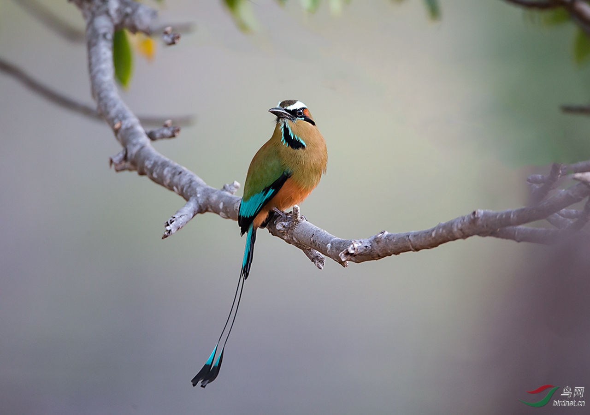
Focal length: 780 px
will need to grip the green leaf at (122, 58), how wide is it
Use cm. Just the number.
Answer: 2.6
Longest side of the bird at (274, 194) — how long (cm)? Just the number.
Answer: 29.6
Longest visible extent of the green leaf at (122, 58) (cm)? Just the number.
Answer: 7.4
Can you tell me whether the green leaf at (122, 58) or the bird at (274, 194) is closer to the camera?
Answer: bird
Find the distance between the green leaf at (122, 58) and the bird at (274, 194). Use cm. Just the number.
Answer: 34.5
